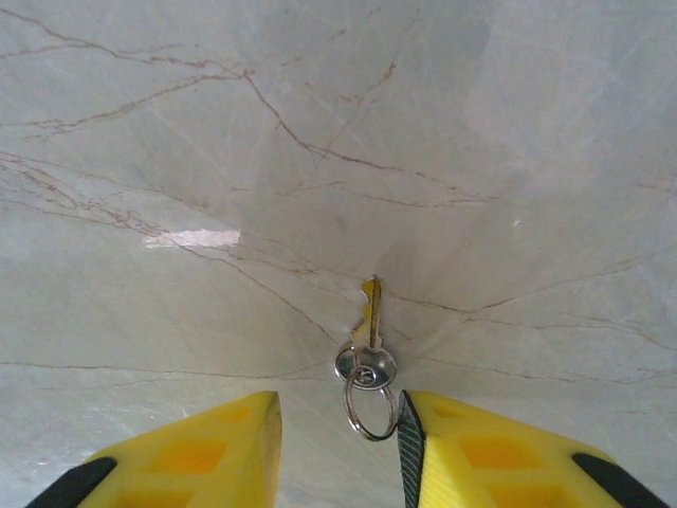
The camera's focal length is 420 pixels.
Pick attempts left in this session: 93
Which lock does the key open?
I can't tell from the photo which lock it opens.

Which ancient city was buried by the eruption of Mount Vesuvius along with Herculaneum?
Pompeii

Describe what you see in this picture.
A metal key on a ring lies on a pale marble-like surface with reddish-brown veins, between two yellow gripper fingers.

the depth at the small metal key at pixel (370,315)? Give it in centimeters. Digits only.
8.9

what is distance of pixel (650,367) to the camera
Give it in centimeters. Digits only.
8.9

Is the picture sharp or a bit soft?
A bit soft and grainy

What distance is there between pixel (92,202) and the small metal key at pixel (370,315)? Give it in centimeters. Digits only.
6.2

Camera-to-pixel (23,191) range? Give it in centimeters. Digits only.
8.4

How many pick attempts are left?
There are 93 pick attempts left.

